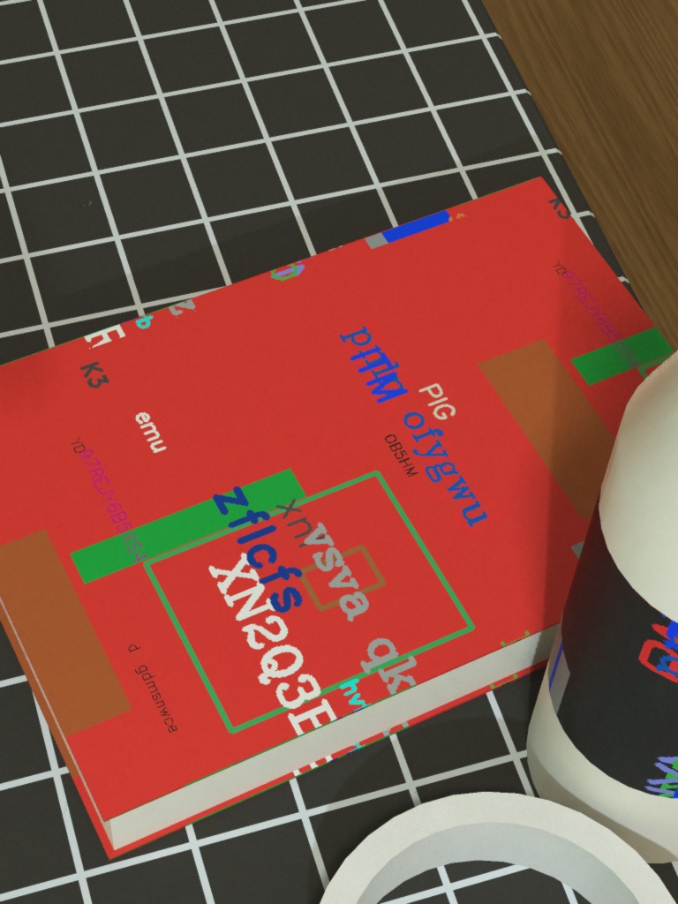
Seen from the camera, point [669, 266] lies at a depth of 1447 mm.
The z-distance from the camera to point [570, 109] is 1544 mm.
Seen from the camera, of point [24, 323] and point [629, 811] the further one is point [24, 323].
